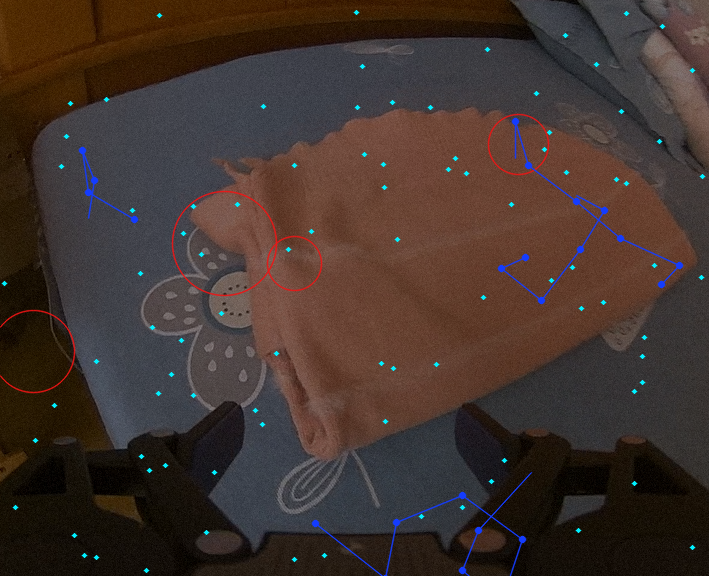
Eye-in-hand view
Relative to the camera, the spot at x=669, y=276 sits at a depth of 37 cm.
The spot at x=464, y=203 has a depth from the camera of 36 cm.
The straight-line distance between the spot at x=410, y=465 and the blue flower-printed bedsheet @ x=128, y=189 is 29 cm.
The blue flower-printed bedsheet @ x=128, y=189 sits 33 cm from the camera.
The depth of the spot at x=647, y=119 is 64 cm.
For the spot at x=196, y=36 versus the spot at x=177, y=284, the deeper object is the spot at x=196, y=36.
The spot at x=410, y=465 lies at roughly 24 cm from the camera.
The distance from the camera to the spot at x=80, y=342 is 24 cm.
